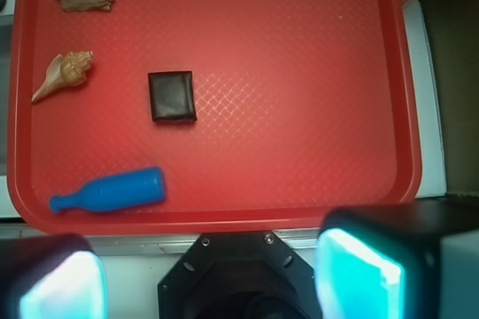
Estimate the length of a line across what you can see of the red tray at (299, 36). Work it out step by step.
Actual span ≈ 41.5 cm
Edges: (10, 92), (411, 81)
Apparent span = √((411 − 10)² + (92 − 81)²) = 401 px
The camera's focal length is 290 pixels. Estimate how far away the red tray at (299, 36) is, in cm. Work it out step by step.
Distance from the camera = focal length × actual span / apparent span = 290 × 41.5 / 401 = 30.0 cm
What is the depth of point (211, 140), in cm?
29.8
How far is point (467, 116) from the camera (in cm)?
27.3
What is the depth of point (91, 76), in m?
0.304
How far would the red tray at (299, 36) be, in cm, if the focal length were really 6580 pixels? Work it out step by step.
Distance from the camera = focal length × actual span / apparent span = 6580 × 41.5 / 401 = 681.0 cm
